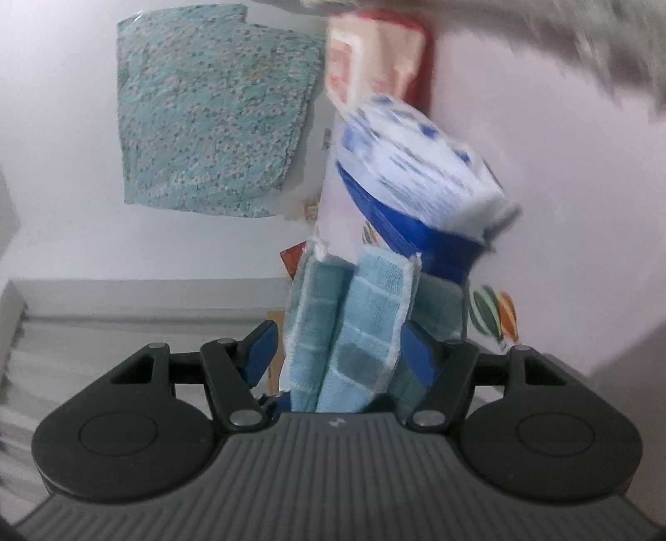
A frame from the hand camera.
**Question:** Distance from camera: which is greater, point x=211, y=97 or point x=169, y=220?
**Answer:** point x=169, y=220

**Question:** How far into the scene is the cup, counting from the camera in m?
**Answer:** no cup visible

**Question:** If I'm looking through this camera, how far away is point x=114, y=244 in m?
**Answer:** 1.72 m

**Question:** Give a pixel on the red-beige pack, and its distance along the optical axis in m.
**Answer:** x=370, y=58, 0.20 m

